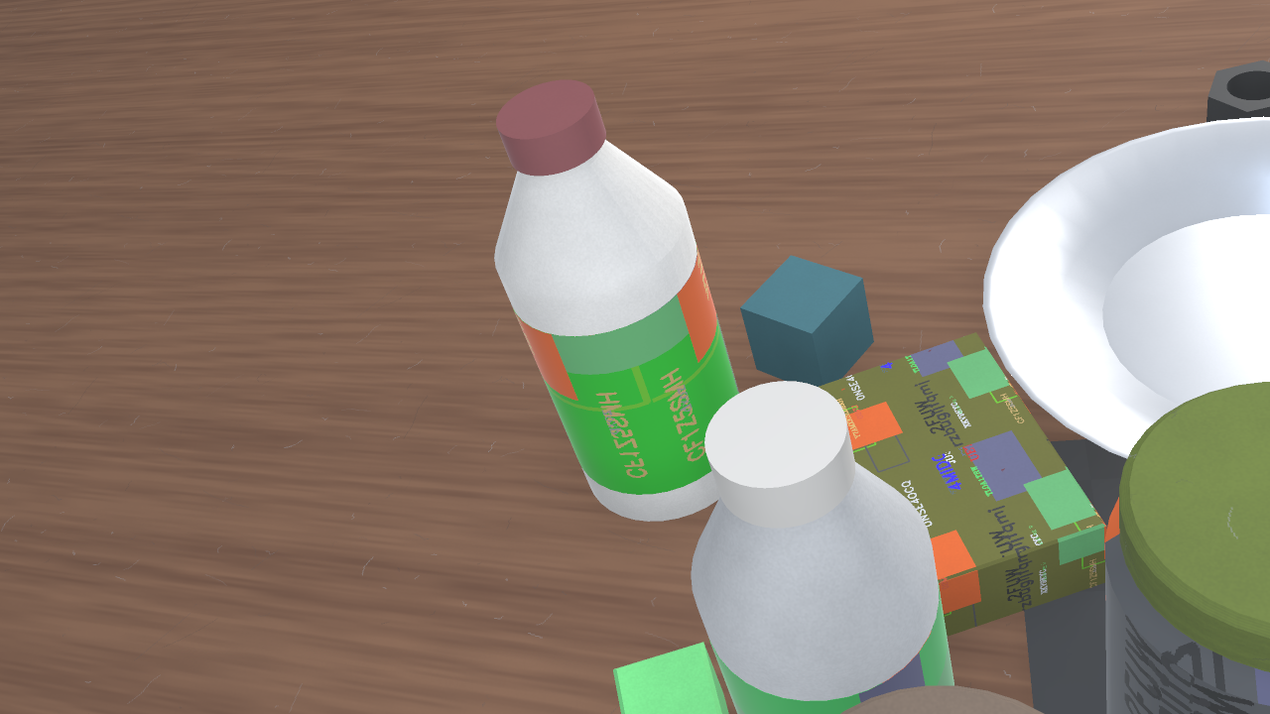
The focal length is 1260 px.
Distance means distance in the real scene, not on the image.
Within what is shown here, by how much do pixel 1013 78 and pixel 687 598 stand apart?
1.017ft

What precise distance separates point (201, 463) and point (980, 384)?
0.323m

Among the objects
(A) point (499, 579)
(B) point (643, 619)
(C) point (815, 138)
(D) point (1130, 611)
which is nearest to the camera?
(D) point (1130, 611)

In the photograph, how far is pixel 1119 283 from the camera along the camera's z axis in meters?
0.462

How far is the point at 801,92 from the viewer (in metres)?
0.620

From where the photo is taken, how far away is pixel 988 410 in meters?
0.402

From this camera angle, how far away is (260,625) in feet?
1.503

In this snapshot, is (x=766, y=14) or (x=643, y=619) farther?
(x=766, y=14)

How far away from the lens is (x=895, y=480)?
1.282 ft

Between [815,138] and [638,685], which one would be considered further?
[815,138]

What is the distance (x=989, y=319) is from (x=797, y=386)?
19.6cm

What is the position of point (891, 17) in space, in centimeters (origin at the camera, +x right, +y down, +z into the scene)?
(13.3, -17.6, 64.9)

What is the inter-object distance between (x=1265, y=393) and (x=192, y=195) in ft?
1.928

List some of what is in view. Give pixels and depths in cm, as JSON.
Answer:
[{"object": "cube", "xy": [808, 322], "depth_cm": 45.1}, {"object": "bottle", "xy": [812, 563], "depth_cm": 26.5}]

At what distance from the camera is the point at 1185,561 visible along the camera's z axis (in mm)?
243

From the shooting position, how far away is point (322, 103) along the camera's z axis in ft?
2.438

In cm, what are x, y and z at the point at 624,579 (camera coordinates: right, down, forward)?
(-0.4, 7.6, 43.0)

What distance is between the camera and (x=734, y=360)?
495mm
